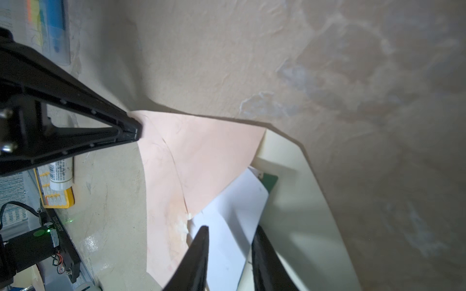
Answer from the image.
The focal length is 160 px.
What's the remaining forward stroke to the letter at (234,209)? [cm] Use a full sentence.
Projected onto the approach axis, the distance from the fingertips to the letter at (234,209) comes to 0.9 centimetres.
